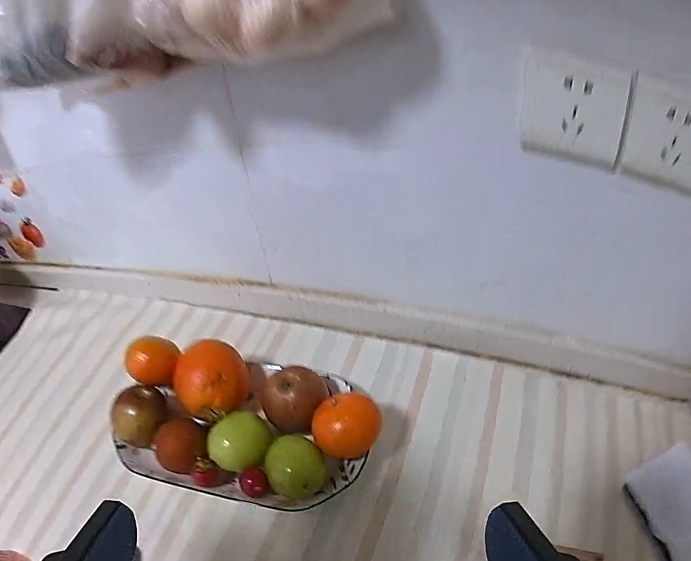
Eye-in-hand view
- range to point (664, 480) (mm): 341
- lens-to-point (629, 83) distance (mm): 286
- depth reading for point (226, 94) (mm): 409
- which nearer point (541, 485) vs point (556, 73): point (556, 73)
- point (411, 40) distance to camera (mm): 333
